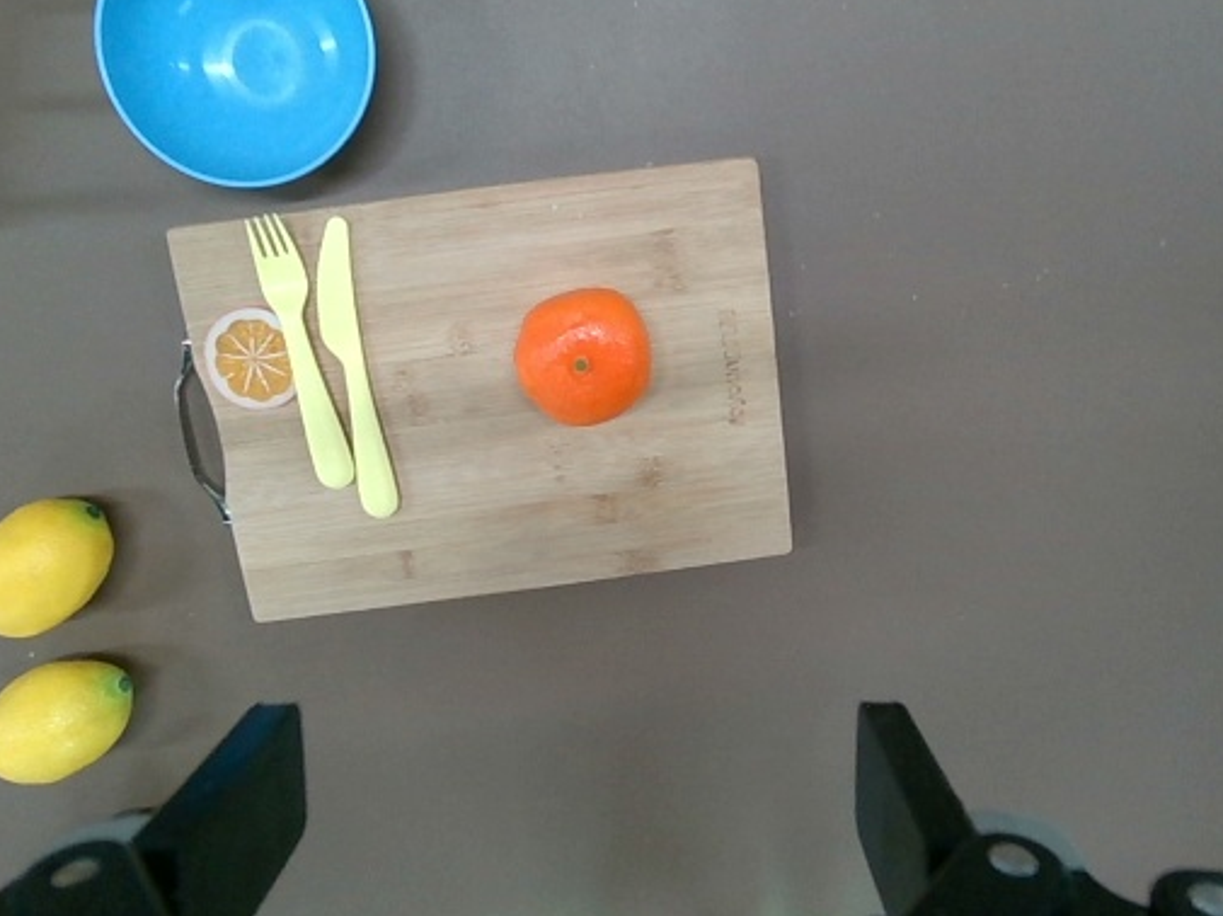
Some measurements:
Let me know whether the orange @ (582, 345) exceeds 40 mm in width. Yes or no?

Yes.

depth from camera for the cutting board @ (519, 502)

554 mm.

How far away does the orange @ (582, 345) sit from the point where this was shot?

481 mm.

